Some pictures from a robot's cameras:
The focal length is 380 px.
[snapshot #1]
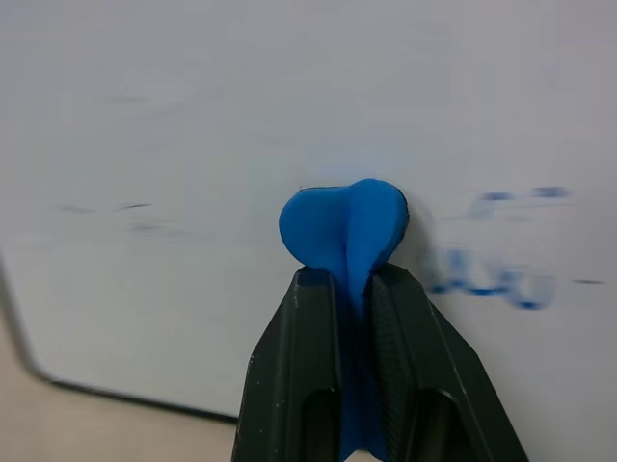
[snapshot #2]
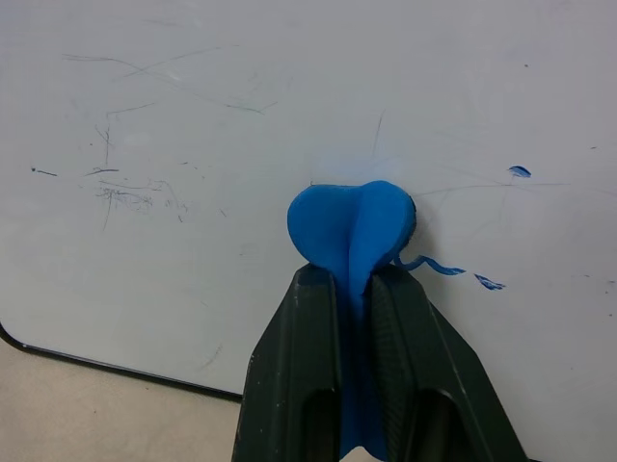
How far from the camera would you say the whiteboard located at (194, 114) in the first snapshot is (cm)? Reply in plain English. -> Approximately 10.5 cm.
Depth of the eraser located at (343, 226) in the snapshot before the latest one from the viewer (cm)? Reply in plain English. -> Maybe 9.2 cm.
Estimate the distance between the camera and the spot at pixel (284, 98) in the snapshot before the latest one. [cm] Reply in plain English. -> Its depth is about 9.9 cm.
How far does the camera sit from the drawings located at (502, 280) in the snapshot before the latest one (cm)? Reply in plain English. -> Approximately 10.2 cm.
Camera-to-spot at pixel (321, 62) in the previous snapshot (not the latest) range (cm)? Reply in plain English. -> Somewhere near 9.4 cm.
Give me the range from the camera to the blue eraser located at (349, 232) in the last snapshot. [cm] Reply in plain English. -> Close to 9.0 cm.
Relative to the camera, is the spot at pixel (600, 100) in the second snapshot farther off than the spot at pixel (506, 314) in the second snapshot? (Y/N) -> N
